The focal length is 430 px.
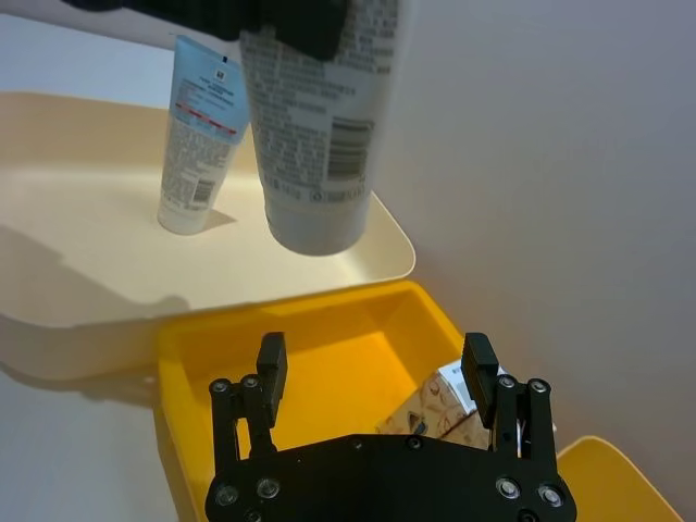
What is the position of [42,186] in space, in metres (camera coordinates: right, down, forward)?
(-0.286, -0.069, 0.394)

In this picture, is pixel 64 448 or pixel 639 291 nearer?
pixel 64 448

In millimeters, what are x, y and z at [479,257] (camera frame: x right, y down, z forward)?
(115, -3, 382)

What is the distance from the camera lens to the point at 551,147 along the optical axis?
1.058ft

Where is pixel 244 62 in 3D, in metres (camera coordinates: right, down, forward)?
(-0.036, -0.068, 0.145)

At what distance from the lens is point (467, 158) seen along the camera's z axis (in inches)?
15.09

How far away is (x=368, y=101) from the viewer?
0.14 meters

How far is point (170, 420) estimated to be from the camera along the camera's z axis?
0.756ft

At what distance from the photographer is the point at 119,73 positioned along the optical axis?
0.57m

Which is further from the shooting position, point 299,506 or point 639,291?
point 639,291

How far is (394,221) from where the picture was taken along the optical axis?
45.5 centimetres

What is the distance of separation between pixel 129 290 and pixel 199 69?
19.0cm

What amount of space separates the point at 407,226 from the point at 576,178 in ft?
0.57

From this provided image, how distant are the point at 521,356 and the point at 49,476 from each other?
341mm

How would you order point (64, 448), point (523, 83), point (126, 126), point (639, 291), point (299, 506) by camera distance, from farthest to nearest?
point (126, 126), point (523, 83), point (639, 291), point (64, 448), point (299, 506)

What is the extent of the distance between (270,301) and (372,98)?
0.20 m

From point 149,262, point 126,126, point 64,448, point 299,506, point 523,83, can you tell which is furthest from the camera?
point 126,126

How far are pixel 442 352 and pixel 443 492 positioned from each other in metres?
0.28

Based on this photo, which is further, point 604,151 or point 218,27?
point 604,151

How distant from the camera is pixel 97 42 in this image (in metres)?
0.60

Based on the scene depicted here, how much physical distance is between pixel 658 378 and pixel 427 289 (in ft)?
0.67

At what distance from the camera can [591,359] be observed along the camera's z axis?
0.31 meters

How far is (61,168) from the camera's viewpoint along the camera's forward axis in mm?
408
